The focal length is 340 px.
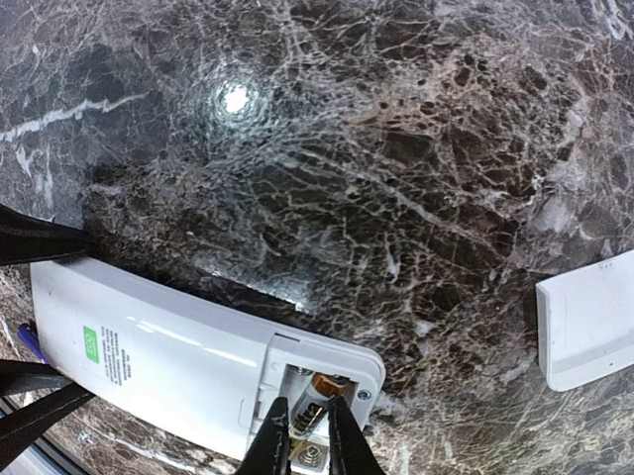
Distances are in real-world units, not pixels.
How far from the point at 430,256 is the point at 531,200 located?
0.112ft

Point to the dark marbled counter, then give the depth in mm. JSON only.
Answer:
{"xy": [396, 148], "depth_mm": 88}

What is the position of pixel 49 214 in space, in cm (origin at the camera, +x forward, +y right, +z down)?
(12.5, -11.9, -1.1)

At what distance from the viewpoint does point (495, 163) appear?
82mm

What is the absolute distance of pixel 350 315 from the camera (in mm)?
100

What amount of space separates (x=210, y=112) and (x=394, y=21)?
62mm

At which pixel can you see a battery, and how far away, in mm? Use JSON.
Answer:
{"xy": [309, 410], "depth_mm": 82}

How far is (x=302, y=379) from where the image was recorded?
0.098 meters

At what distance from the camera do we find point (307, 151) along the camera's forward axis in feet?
0.307

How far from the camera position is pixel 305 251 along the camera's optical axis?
100 millimetres

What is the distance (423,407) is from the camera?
0.330 ft

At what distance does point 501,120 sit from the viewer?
7.9 centimetres

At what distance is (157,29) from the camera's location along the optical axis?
0.096 meters

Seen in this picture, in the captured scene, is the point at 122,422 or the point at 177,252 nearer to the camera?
the point at 177,252

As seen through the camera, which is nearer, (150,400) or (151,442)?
(150,400)

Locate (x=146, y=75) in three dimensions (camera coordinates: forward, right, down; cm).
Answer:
(10.1, -5.7, -5.7)

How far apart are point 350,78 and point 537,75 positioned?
55mm

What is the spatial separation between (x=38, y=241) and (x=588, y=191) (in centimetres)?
17.5

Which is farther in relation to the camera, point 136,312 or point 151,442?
point 151,442
